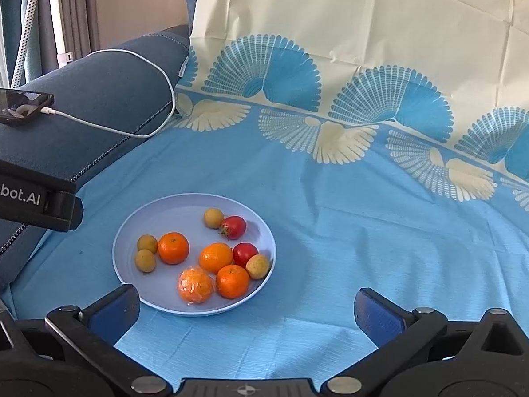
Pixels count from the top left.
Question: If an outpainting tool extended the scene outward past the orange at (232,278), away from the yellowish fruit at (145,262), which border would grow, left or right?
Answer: Right

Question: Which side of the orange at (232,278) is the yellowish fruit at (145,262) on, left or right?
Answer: Left

